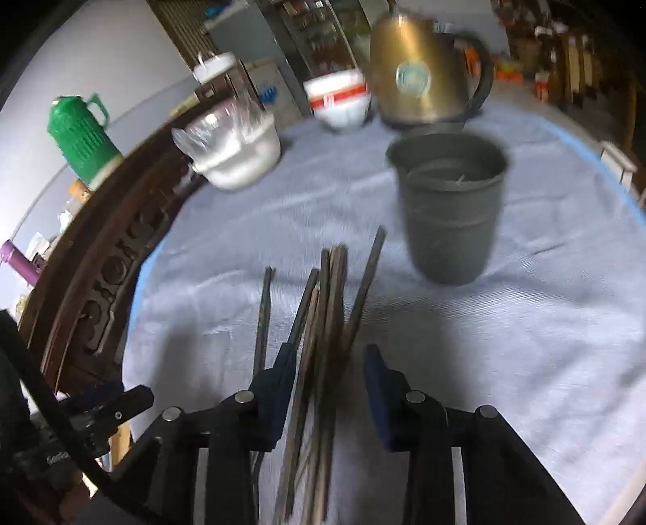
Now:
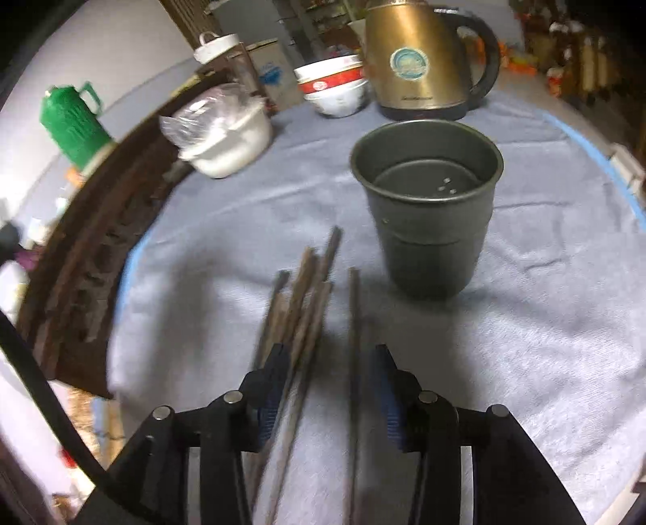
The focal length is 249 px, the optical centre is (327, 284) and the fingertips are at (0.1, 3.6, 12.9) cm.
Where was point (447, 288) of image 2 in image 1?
[465, 273]
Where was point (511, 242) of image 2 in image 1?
[517, 233]
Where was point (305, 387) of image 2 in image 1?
[329, 381]
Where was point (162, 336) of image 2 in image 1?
[179, 342]
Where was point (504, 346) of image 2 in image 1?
[522, 320]
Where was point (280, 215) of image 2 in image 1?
[299, 222]
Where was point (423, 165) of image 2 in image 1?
[441, 167]
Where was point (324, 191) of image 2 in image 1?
[340, 198]
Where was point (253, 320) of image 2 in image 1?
[284, 319]
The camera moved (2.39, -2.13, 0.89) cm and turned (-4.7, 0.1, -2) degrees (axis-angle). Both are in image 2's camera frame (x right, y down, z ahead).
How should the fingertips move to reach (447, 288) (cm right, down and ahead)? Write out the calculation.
In image 1: (465, 273)
Lens distortion: noticeable, but triangulation still works here
Corrected for the turn = (465, 273) rotated by (4.7, -0.1, 2) degrees = (466, 257)
Parallax in y = 257 − 288 = -31 px
Pixels from centre = 257 − 284 = -27 px
Depth = (focal length × move down − pixels from centre × move ahead) / parallax = (249 × (-2.13) − (-27) × 0.89) / (-31) = (-530.37 − (-24.03)) / (-31) = -506.34 / (-31) = 16.3 cm
Right of the camera ≈ 8.6 cm
Down from the camera ≈ 0.3 cm
Offset = (right, down, depth) − fingertips = (8.6, 0.3, 16.3) − (0.1, 3.6, 12.9) = (8.5, -3.3, 3.4) cm
Between the fingers? no
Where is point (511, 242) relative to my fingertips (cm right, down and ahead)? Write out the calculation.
In image 1: (517, 233)
Lens distortion: too large to triangulate
Depth by eye ≈ 16.8 cm
Right of the camera ≈ 15.8 cm
Down from the camera ≈ -3.6 cm
Offset = (right, down, depth) − fingertips = (15.8, -3.6, 16.8) − (0.1, 3.6, 12.9) = (15.7, -7.2, 3.9) cm
Between the fingers? no
